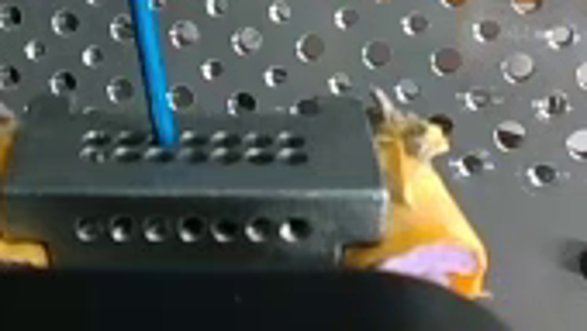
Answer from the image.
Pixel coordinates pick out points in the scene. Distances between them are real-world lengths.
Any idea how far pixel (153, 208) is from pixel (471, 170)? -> 21.0 cm
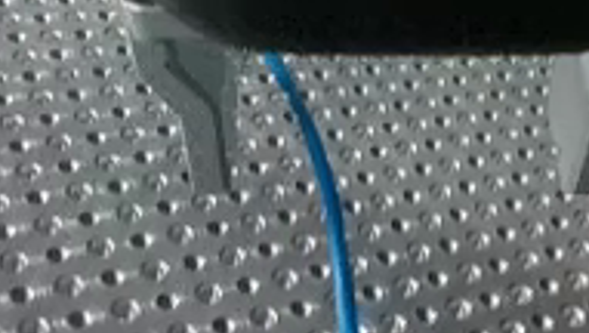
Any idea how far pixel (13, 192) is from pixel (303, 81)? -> 14.6 cm
